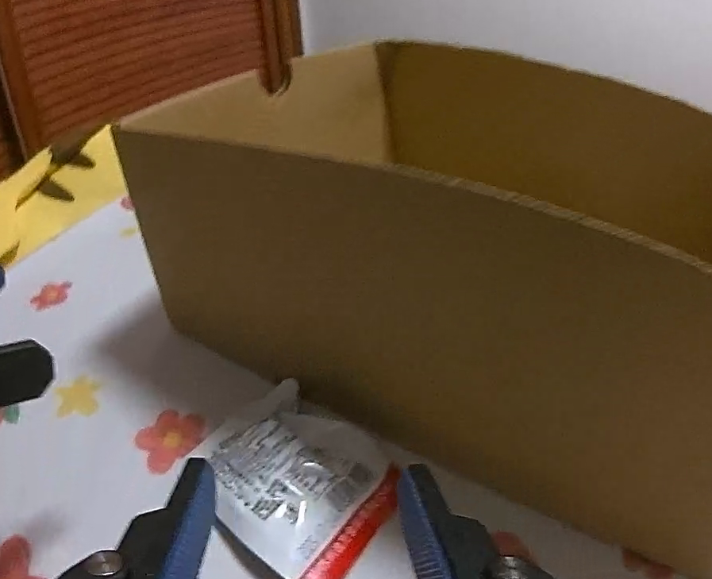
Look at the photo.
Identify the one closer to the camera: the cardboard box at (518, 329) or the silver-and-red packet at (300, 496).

The cardboard box.

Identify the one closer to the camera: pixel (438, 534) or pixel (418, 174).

Pixel (438, 534).

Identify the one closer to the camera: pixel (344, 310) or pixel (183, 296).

Pixel (344, 310).

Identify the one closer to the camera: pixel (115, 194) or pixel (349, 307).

Pixel (349, 307).

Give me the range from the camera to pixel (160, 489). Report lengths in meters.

Around 0.179 m.

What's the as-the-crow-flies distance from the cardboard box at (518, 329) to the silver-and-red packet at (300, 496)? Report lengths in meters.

Roughly 0.092 m in a straight line.

